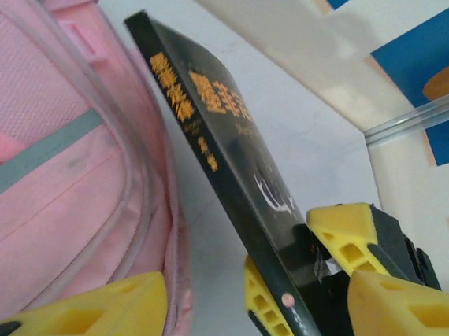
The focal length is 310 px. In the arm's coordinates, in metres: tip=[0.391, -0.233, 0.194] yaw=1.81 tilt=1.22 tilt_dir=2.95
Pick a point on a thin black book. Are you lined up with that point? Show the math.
Thin black book: at (228, 164)
Going straight down, the gripper lands at: (52, 323)
Error right in the image ≈ 0.016 m
Error up in the image ≈ 0.067 m
Image right, in the arm's axes = (cos(yaw), sin(yaw)) = (cos(1.81), sin(1.81)) = (-0.237, 0.972)
Image up, in the arm's axes = (-sin(yaw), cos(yaw)) = (-0.972, -0.237)
Move = error right × image right + error up × image up = 0.016 × (-0.237, 0.972) + 0.067 × (-0.972, -0.237) = (-0.069, 0.000) m
Goal = tip + move = (0.391, -0.233) + (-0.069, 0.000) = (0.322, -0.233) m
Distance to move = √((-0.069)² + 0.000²) = 0.069 m
Lined up (within 0.02 m)? 0.069 ≥ 0.02, so no
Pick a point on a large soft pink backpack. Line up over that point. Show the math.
Large soft pink backpack: at (71, 180)
Going straight down, the gripper lands at: (52, 323)
Error right in the image ≈ -0.032 m, ignoring height (the point only appears right of the landing spot because of the viewpoint)
Error up in the image ≈ 0.066 m
Image right, in the arm's axes = (cos(yaw), sin(yaw)) = (cos(1.81), sin(1.81)) = (-0.237, 0.972)
Image up, in the arm's axes = (-sin(yaw), cos(yaw)) = (-0.972, -0.237)
Move = error right × image right + error up × image up = -0.032 × (-0.237, 0.972) + 0.066 × (-0.972, -0.237) = (-0.057, -0.047) m
Goal = tip + move = (0.391, -0.233) + (-0.057, -0.047) = (0.334, -0.280) m
Distance to move = √((-0.057)² + (-0.047)²) = 0.074 m
Lined up before moving (within 0.02 m)? 0.074 ≥ 0.02, so no
